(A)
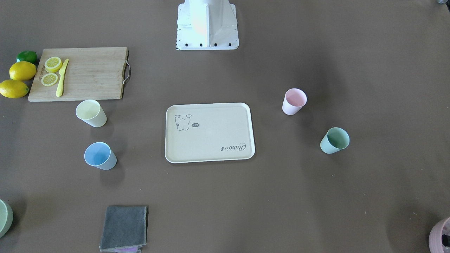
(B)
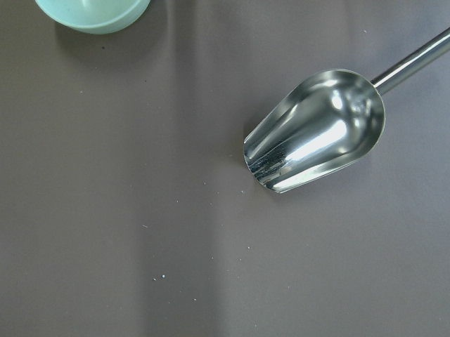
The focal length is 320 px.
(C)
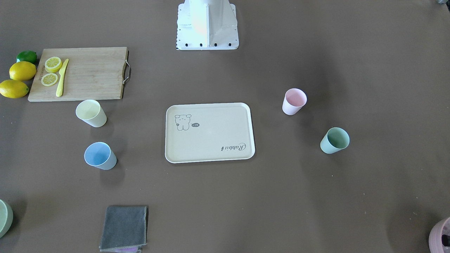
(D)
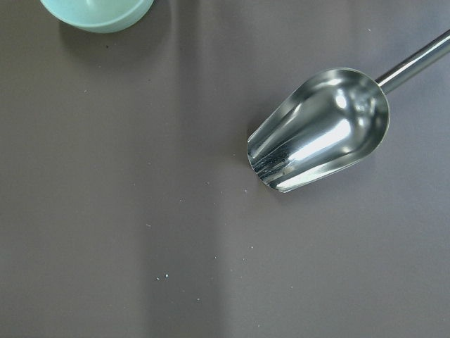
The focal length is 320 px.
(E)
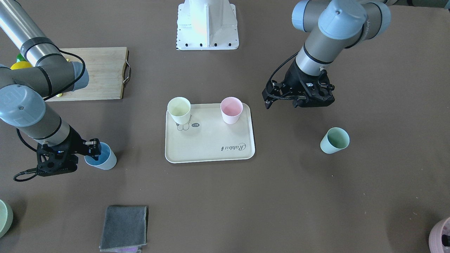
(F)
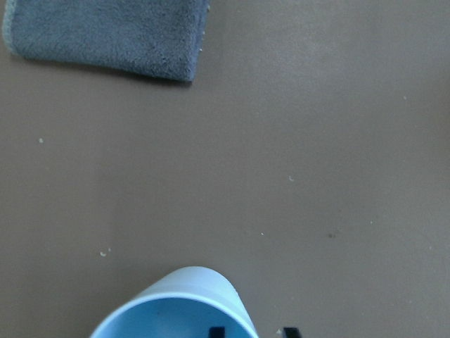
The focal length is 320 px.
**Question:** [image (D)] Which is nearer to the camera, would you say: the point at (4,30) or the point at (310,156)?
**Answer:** the point at (310,156)

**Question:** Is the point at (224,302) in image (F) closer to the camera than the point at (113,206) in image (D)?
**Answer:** yep

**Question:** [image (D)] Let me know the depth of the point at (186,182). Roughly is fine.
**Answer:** 0.37 meters

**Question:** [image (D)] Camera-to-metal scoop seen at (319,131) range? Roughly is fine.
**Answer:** 0.34 meters

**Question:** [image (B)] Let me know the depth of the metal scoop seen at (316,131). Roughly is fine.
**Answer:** 0.34 meters

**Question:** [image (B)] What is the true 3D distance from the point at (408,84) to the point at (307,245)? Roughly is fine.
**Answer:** 0.21 meters

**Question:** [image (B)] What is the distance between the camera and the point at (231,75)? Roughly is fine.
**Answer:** 0.37 meters

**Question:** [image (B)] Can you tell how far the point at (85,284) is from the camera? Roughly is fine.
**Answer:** 0.38 meters

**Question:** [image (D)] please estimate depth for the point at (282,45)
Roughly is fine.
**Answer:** 0.37 meters

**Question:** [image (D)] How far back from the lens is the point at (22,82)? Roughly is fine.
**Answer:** 0.39 meters

